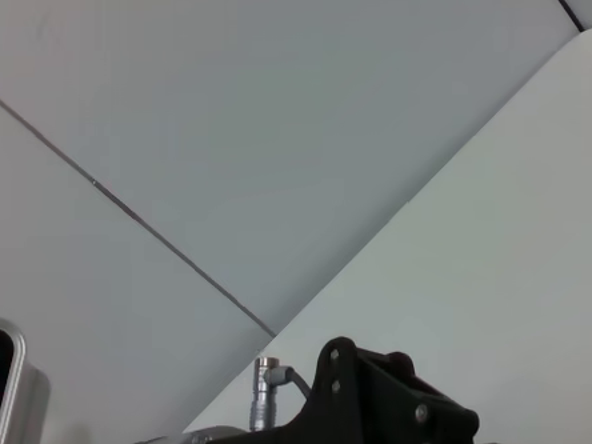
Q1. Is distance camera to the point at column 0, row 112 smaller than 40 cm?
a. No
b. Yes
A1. a

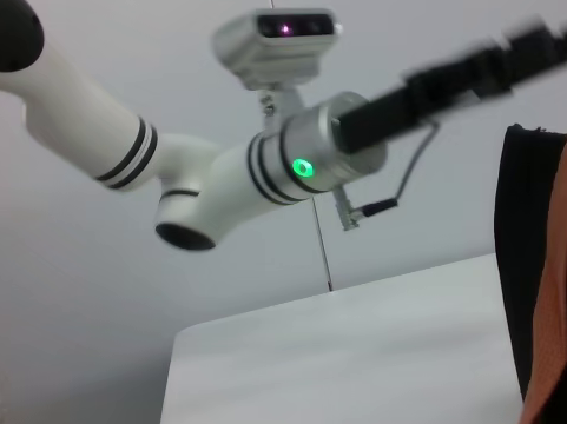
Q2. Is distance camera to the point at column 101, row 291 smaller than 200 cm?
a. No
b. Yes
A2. b

